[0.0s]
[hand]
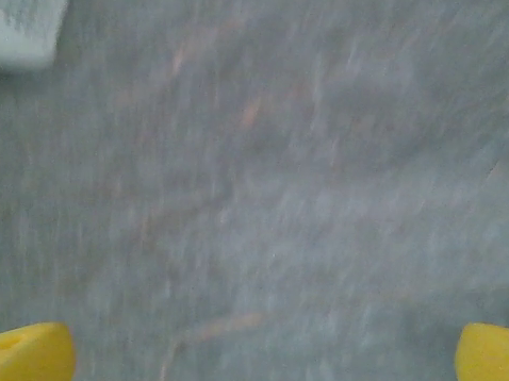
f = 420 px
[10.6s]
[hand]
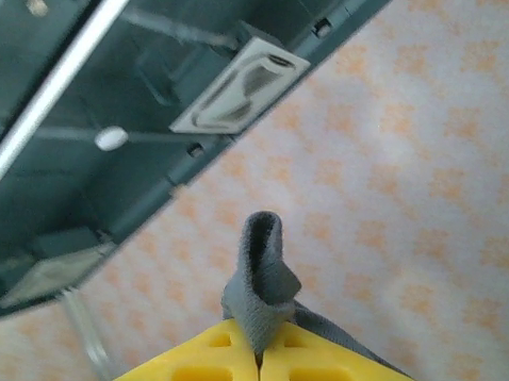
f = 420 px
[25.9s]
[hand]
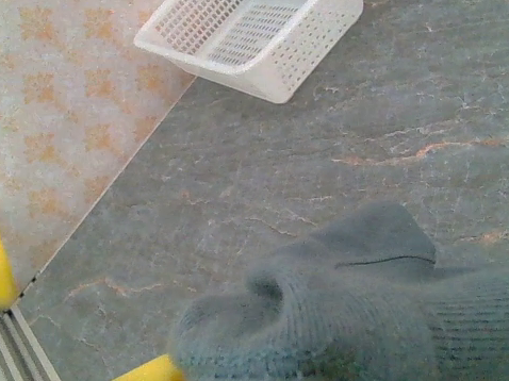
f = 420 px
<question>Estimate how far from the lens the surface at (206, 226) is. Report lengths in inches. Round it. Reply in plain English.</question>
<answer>Estimated at 20 in.</answer>
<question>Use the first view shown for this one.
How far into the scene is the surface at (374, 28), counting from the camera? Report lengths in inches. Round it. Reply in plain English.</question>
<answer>Close to 12 in.</answer>
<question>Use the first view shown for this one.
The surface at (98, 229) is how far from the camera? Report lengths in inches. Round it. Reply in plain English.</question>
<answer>16 in, roughly.</answer>
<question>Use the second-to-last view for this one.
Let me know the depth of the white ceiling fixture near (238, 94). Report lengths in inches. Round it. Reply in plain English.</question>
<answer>The depth is 125 in.</answer>
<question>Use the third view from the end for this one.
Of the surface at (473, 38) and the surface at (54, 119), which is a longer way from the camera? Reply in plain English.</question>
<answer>I think the surface at (54, 119).</answer>
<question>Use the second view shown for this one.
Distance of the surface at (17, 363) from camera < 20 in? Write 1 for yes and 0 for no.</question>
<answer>0</answer>
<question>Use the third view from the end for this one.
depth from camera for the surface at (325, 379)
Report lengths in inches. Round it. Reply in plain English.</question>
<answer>The depth is 11 in.</answer>
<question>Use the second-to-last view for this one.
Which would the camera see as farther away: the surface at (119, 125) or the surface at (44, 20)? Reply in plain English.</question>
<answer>the surface at (119, 125)</answer>
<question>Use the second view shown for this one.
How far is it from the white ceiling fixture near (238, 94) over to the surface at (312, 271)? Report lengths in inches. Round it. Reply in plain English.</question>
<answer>103 in or so.</answer>
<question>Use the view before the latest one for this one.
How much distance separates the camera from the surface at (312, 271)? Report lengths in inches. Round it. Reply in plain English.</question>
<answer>Close to 29 in.</answer>
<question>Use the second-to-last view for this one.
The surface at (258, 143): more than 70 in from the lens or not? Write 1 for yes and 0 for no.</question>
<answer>0</answer>
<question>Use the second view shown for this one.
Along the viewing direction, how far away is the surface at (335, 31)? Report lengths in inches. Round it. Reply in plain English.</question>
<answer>It's about 127 in away.</answer>
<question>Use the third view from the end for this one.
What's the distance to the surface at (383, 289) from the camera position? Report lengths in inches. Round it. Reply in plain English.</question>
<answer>11 in or so.</answer>
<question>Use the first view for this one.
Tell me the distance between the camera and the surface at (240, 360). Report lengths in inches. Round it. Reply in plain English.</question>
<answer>It's roughly 12 in from the lens.</answer>
